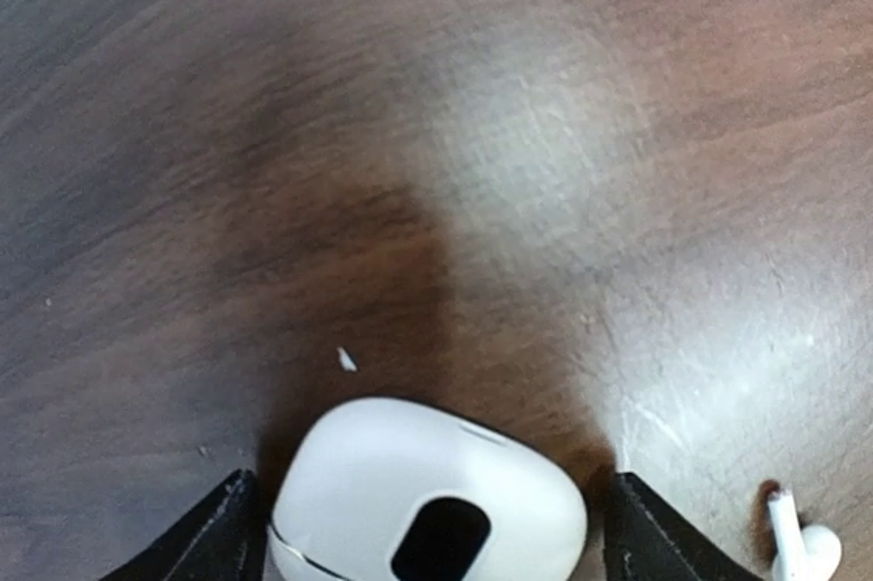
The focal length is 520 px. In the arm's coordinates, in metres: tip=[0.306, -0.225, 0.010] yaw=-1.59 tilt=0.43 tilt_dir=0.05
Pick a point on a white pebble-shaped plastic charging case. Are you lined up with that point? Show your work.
White pebble-shaped plastic charging case: pixel (428, 513)
Going straight down, the gripper lands at: (434, 504)
Error right in the picture ~ 0.000 m
Error up in the picture ~ 0.009 m
Picture right, in the arm's axes = (cos(yaw), sin(yaw)) = (cos(-1.59), sin(-1.59)) = (-0.019, -1.000)
Picture up, in the arm's axes = (-sin(yaw), cos(yaw)) = (1.000, -0.019)
Move = error right * picture right + error up * picture up = 0.000 * (-0.019, -1.000) + 0.009 * (1.000, -0.019) = (0.009, 0.000) m
Target = tip + move = (0.306, -0.225) + (0.009, 0.000) = (0.315, -0.225) m
Length of the move = sqrt(0.009**2 + 0.000**2) = 0.009 m
Lined up (within 0.02 m)? 0.009 < 0.02, so yes
